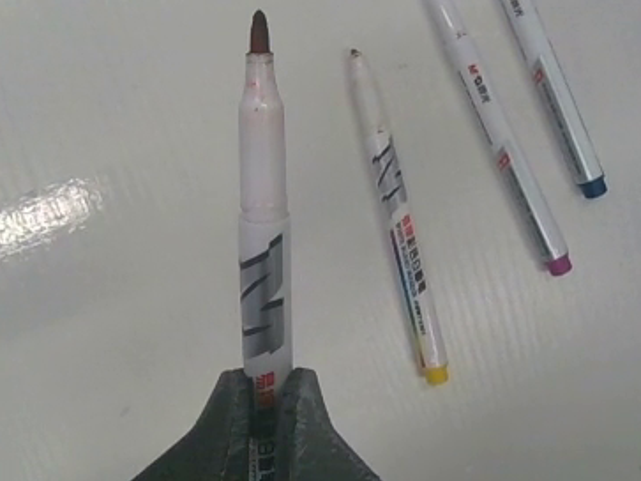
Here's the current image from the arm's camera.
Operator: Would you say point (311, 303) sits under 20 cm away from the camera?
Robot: no
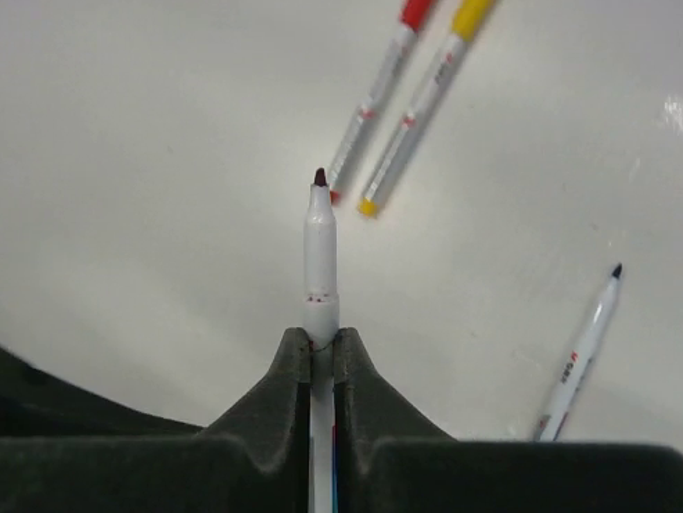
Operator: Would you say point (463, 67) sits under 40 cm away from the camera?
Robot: yes
